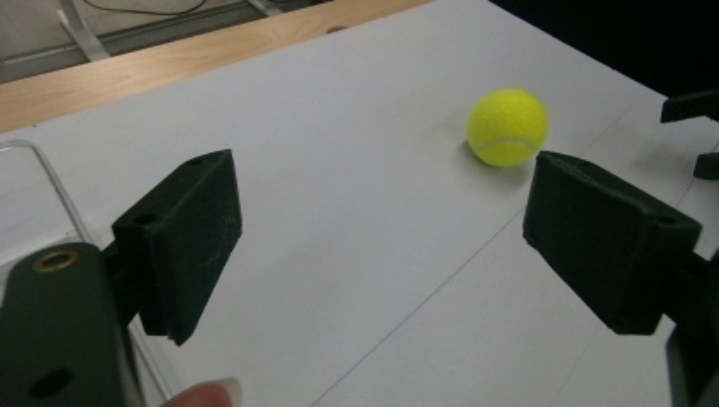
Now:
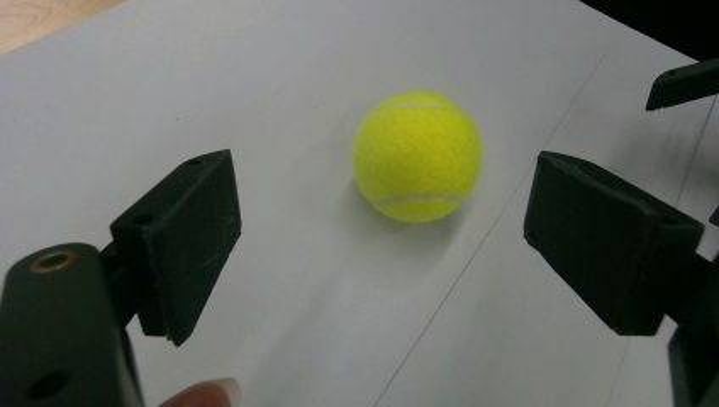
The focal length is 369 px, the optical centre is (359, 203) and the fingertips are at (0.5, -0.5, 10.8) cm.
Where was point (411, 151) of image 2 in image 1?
[509, 111]
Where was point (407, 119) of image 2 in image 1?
[507, 96]
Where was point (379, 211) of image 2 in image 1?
[477, 156]
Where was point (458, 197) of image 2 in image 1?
[532, 147]
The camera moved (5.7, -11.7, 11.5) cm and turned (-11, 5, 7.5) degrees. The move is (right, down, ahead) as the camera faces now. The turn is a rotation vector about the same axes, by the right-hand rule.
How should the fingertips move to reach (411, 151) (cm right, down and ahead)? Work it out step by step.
In image 1: (509, 111)
Lens distortion: small
Without the rotation = (509, 111) rotated by (11, -5, -7.5) degrees = (464, 17)
Shift in y = 17 - 151 = -134 px
Pixels from centre = 17 - 203 = -186 px
Depth = (focal length × move down - pixels from centre × move ahead) / shift = (369 × (-11.7) - (-186) × 11.5) / (-134) = (-4317.3 - (-2139)) / (-134) = -2178.3 / (-134) = 16.3 cm
Right of the camera = (x - centre x) × depth / focal length = (411 - 359) × 16.3 / 369 = 2.3 cm
Down from the camera = (y - centre y) × depth / focal length = (151 - 203) × 16.3 / 369 = -2.3 cm
From the fingertips = (right, down, depth) - fingertips = (2.3, -2.3, 16.3) - (0.5, -0.5, 10.8) = (1.8, -1.8, 5.5) cm
Between the fingers? no
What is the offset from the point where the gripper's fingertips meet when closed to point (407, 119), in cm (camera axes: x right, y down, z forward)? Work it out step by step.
In image 1: (507, 96)
Lens distortion: small
Without the rotation = (507, 96) rotated by (11, -5, -7.5) degrees = (461, 0)
Shift in y = 0 - 119 = -119 px
Pixels from centre = 0 - 203 = -203 px
Depth = (focal length × move down - pixels from centre × move ahead) / shift = (369 × (-11.7) - (-203) × 11.5) / (-119) = (-4317.3 - (-2334.5)) / (-119) = -1982.8 / (-119) = 16.7 cm
Right of the camera = (x - centre x) × depth / focal length = (407 - 359) × 16.7 / 369 = 2.2 cm
Down from the camera = (y - centre y) × depth / focal length = (119 - 203) × 16.7 / 369 = -3.8 cm
From the fingertips = (right, down, depth) - fingertips = (2.2, -3.8, 16.7) - (0.5, -0.5, 10.8) = (1.7, -3.3, 5.9) cm
Between the fingers? no
